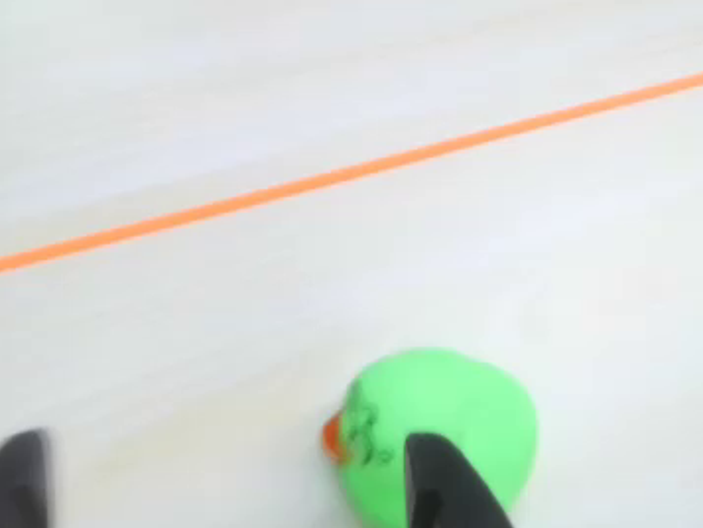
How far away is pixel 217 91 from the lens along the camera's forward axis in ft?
1.043

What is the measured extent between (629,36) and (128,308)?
27.8 centimetres

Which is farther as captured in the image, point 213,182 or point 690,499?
point 213,182

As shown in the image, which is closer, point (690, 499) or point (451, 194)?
point (690, 499)

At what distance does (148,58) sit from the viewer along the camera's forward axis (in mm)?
331

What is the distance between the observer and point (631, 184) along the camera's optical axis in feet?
0.963

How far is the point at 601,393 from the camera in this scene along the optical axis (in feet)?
0.759

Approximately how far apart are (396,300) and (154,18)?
21.2cm

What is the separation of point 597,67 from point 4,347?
29.0 centimetres

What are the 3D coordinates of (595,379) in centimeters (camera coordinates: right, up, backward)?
(7.9, -3.8, -23.5)

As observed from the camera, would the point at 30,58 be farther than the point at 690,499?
Yes

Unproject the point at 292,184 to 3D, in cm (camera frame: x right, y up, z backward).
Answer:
(-2.5, 3.4, -28.5)

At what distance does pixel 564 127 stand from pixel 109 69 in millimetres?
216

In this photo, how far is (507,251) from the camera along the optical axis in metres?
0.270

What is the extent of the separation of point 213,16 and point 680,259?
0.814 ft

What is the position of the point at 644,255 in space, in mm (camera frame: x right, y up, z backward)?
(108, 4, -269)

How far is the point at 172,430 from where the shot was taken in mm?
215

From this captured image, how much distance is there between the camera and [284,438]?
21.6cm

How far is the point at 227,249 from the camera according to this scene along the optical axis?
0.862 ft

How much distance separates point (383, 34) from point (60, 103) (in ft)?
0.539

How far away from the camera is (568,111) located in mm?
320
